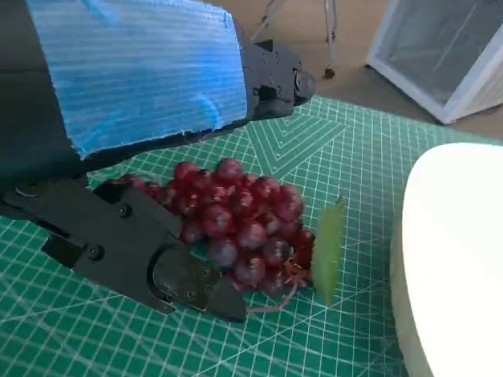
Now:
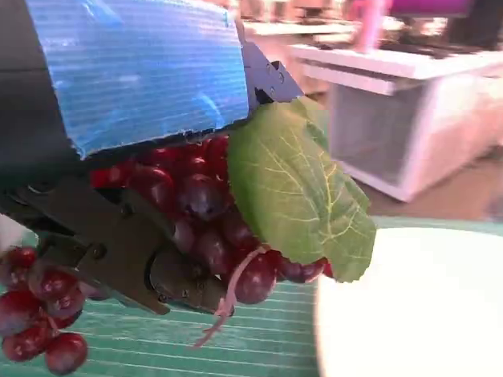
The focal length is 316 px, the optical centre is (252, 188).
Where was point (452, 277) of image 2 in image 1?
out of view
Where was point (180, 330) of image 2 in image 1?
hidden
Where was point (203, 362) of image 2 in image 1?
hidden
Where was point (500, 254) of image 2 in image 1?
out of view
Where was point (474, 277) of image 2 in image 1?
out of view
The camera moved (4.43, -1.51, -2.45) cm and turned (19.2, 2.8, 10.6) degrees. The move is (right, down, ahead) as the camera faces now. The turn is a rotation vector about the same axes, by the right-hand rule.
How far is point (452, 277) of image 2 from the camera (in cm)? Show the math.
Same point in image 1: out of view, so can't triangulate
Depth ≈ 28.3 cm
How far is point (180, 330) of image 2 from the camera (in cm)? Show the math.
Same point in image 1: hidden, so can't triangulate
Depth ≈ 25.0 cm
